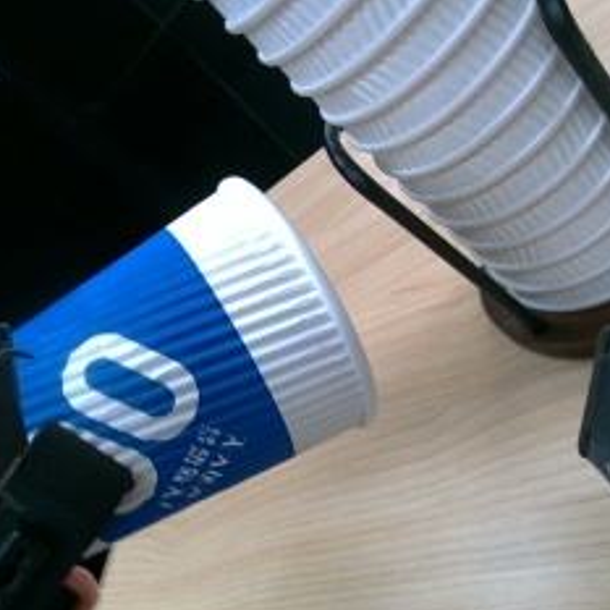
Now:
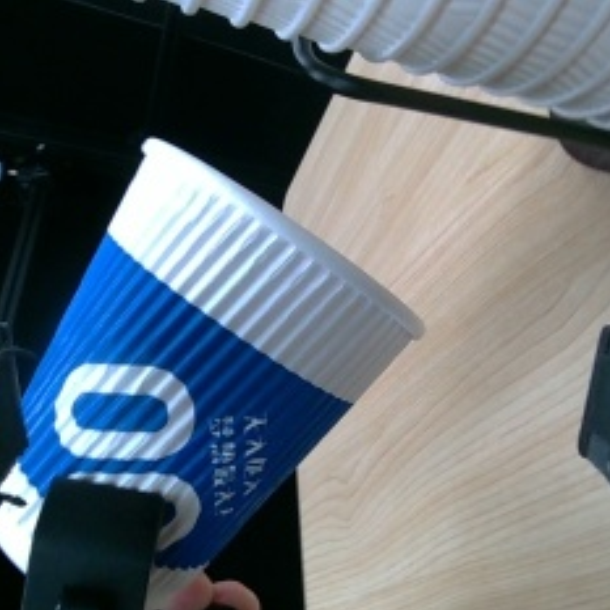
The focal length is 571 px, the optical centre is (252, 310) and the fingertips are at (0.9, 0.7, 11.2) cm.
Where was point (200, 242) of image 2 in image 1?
[255, 271]
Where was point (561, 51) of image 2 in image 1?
[520, 234]
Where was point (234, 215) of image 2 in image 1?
[291, 265]
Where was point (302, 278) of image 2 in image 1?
[320, 335]
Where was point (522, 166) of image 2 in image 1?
[443, 300]
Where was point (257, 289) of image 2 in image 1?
[282, 327]
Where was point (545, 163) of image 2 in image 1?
[462, 306]
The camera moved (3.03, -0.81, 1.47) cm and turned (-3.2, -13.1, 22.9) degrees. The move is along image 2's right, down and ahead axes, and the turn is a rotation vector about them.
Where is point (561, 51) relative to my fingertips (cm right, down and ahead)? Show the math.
Match in image 1: (520, 234)
Lens distortion: small
Without the rotation = (520, 234) rotated by (3.2, 13.1, -22.9) degrees = (634, 46)
Disparity in x = 634 - 561 = 73 px
Pixels from centre = 634 - 252 = 382 px
Depth = (focal length * move right - pixels from centre * move ahead) / disparity = (571 * 3.03 - 382 * 1.47) / 73 = (1730.13 - 561.54) / 73 = 1168.59 / 73 = 16.0 cm
Right of the camera ~ 8.8 cm
Down from the camera ~ -7.4 cm
Offset = (right, down, depth) - fingertips = (8.8, -7.4, 16.0) - (0.9, 0.7, 11.2) = (7.9, -8.1, 4.8) cm
Would the fingertips close on that exact spot? no
